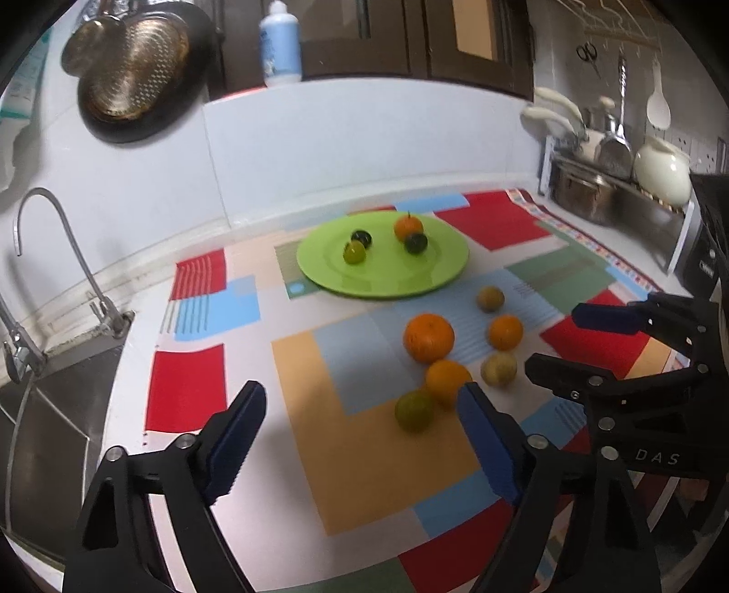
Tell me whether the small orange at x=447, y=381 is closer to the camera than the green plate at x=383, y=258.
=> yes
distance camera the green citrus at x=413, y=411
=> 17.4 centimeters
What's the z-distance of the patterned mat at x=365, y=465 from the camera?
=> 16.6 centimeters
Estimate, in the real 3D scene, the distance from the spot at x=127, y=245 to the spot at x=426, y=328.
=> 46.8 centimeters
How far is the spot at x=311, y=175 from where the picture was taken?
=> 40.4 centimeters
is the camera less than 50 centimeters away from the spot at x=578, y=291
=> yes
